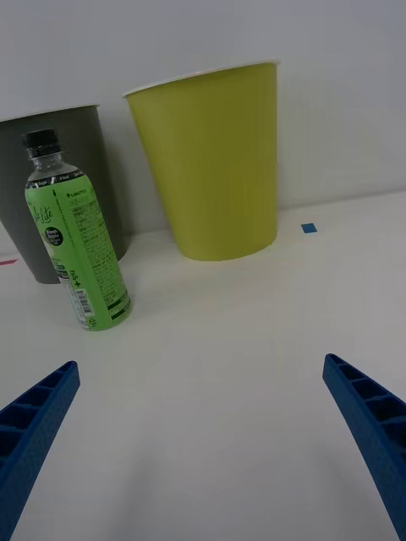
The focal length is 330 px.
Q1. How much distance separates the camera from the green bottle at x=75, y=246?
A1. It's 32.2 cm away.

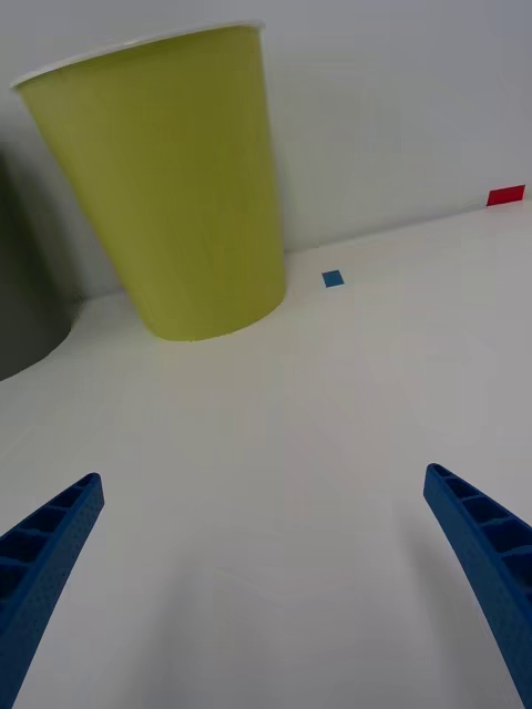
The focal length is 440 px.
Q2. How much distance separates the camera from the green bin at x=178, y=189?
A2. It's 33.3 cm away.

